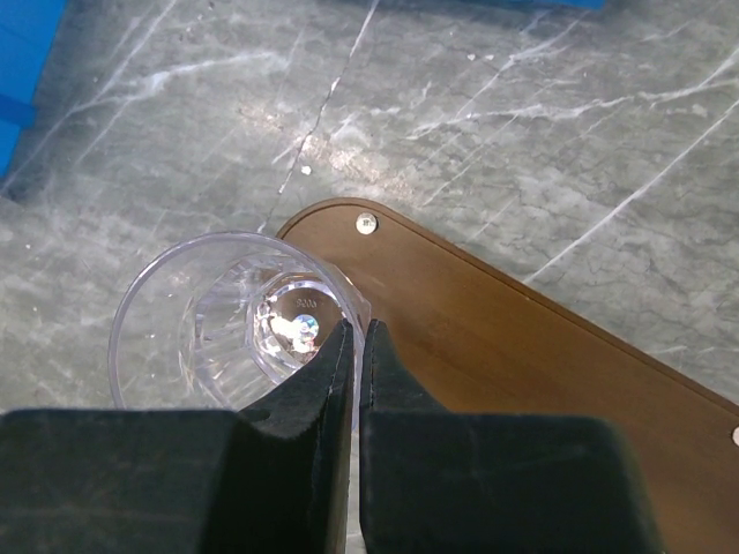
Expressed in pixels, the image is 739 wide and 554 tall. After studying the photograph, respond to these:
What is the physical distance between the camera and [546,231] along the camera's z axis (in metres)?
0.267

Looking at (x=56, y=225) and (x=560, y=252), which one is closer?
(x=560, y=252)

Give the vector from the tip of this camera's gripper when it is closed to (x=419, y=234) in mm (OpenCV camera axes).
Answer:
(28, -40, 102)

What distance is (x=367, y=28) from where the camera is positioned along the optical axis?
282 mm

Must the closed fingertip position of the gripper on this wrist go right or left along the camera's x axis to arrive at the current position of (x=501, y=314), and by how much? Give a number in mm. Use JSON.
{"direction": "right", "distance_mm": 72}

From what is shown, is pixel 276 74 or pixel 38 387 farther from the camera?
pixel 38 387

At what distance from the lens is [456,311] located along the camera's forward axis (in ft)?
0.818

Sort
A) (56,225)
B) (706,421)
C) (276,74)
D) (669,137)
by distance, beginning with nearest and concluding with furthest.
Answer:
(706,421) < (669,137) < (276,74) < (56,225)

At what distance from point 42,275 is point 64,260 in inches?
0.82

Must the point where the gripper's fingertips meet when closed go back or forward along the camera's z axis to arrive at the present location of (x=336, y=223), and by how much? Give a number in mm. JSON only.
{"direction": "forward", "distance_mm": 109}

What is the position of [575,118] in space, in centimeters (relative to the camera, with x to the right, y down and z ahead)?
(11.6, -9.2, 26.4)

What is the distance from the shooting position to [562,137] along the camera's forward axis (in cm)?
26.5

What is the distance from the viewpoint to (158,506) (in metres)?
0.030

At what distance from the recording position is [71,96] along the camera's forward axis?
313 millimetres

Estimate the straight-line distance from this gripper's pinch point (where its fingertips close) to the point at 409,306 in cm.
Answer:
10.7

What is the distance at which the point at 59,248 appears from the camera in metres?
0.315

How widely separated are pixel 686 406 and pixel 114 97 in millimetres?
396

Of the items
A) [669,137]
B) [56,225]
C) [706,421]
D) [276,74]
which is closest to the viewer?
[706,421]

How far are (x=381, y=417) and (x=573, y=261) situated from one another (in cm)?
25.8

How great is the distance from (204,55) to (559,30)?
22.4 centimetres

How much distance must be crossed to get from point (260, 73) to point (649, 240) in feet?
0.851

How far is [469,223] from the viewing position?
27.4cm

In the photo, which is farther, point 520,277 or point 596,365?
point 520,277

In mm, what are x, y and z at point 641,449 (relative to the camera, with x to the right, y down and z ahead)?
(138, 92, 235)

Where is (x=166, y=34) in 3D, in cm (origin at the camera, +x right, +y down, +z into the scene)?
(-14.2, -16.1, 30.2)

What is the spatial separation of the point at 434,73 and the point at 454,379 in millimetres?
183

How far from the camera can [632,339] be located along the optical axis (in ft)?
0.854
